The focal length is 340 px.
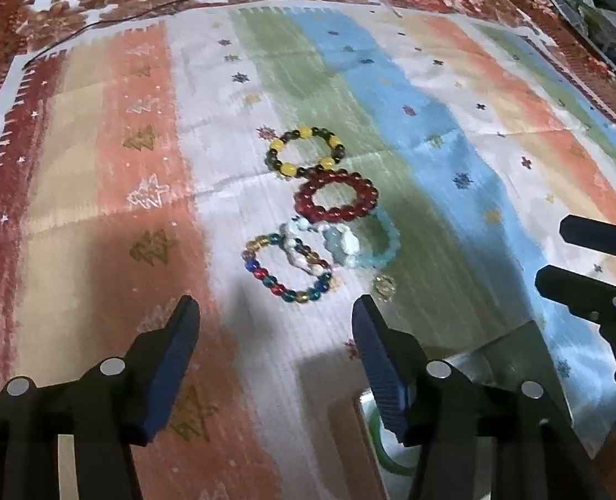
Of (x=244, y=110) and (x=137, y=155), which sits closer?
(x=137, y=155)

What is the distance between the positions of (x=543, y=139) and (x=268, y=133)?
1.439 feet

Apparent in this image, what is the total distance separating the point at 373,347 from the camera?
0.102 metres

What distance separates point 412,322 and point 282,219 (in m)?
0.141

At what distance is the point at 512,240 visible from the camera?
1.009 ft

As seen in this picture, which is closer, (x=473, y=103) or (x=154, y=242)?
(x=154, y=242)

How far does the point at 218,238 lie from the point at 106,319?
0.374 ft

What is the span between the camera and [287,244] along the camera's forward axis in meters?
0.275

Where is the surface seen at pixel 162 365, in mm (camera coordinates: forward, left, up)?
(82, 38, -32)

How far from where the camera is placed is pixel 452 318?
0.878ft

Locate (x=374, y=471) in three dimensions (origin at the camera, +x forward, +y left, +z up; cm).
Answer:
(14.5, -3.6, -11.4)

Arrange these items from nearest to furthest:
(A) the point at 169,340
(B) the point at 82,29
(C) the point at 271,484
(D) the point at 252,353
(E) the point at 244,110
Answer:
(A) the point at 169,340, (C) the point at 271,484, (D) the point at 252,353, (E) the point at 244,110, (B) the point at 82,29

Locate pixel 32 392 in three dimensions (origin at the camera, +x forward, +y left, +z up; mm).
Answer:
(59, 68, -39)

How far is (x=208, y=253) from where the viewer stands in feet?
0.868

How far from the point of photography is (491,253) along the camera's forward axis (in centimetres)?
30.1

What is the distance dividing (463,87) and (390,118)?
19.0 centimetres

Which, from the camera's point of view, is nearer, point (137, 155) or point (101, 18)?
point (137, 155)

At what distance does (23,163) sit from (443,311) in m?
0.469

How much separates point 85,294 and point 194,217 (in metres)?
0.116

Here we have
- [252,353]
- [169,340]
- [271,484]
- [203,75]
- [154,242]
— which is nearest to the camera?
[169,340]

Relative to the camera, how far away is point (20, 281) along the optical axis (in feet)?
0.718

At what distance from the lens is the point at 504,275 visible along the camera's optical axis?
288mm

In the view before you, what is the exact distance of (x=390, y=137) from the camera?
1.204ft
